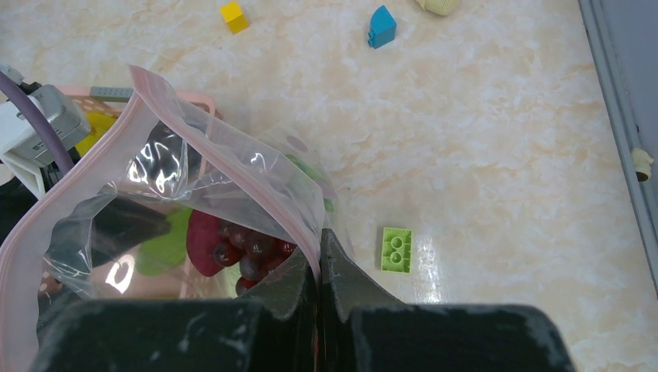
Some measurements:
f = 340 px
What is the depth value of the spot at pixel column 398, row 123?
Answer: 0.411 m
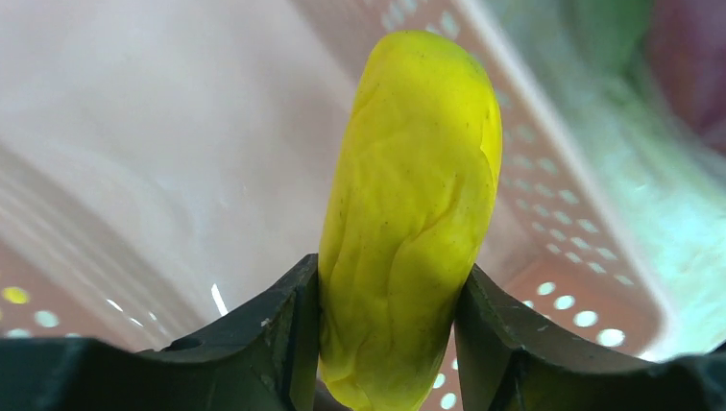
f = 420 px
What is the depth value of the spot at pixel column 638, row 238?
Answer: 0.231 m
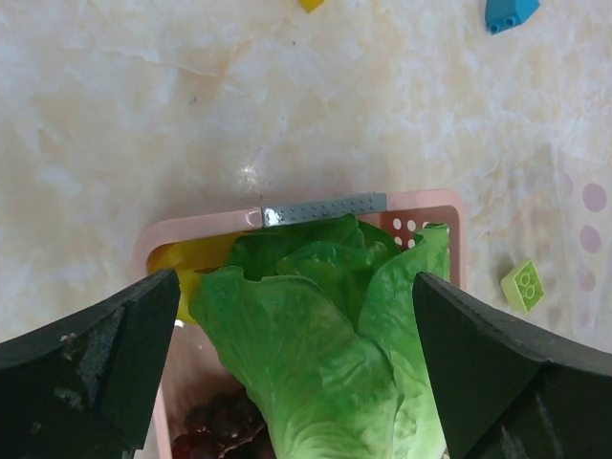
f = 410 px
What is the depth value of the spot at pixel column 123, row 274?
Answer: 0.263 m
